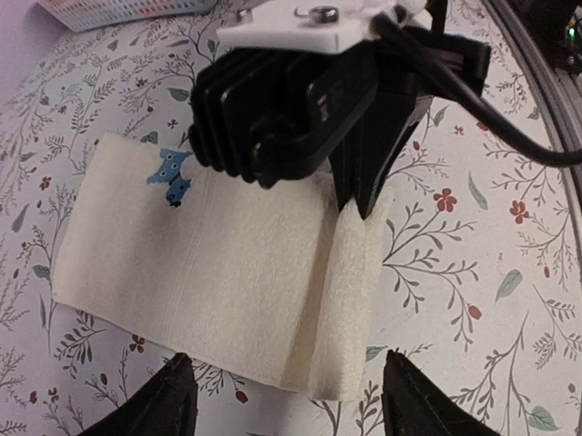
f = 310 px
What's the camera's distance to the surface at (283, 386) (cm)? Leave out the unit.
15.4
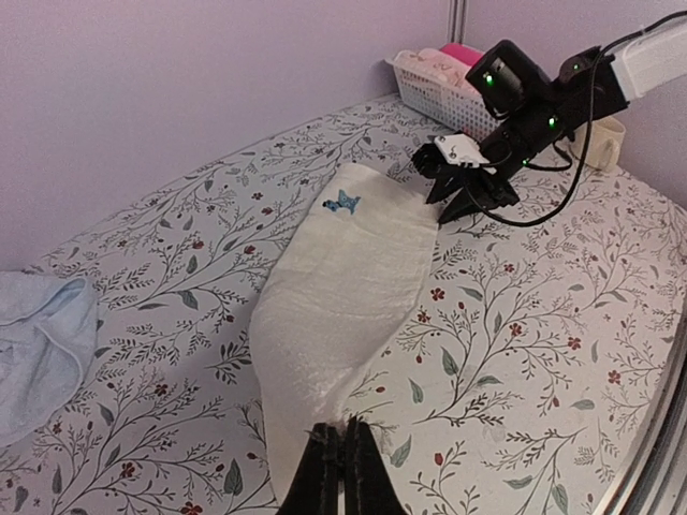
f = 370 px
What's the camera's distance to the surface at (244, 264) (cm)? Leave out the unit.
43.4
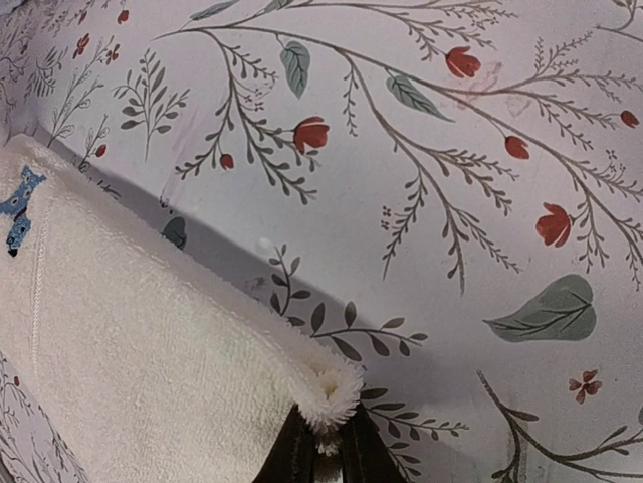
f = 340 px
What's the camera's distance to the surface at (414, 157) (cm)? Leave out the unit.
9.4
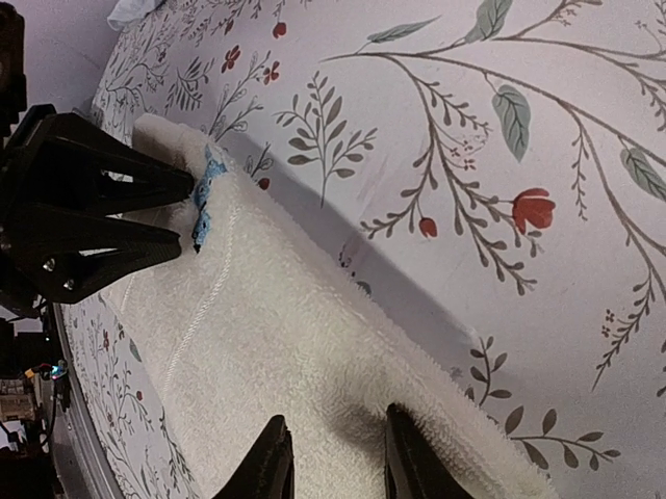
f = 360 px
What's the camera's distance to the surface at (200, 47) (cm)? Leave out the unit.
20.4
